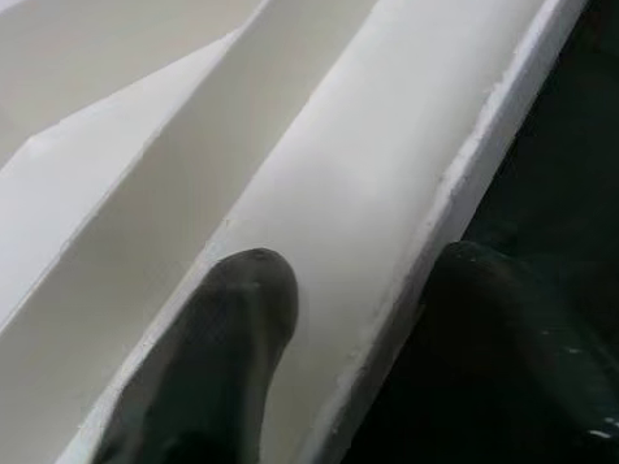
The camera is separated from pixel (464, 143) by 10 centimetres.
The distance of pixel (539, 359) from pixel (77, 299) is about 9 centimetres.
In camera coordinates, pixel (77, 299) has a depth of 11 centimetres.
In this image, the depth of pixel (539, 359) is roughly 6 centimetres.
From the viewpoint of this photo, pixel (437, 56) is 15 centimetres away.
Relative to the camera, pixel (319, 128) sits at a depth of 15 centimetres.
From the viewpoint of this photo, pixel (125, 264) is 12 centimetres away.
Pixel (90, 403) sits 12 centimetres from the camera.
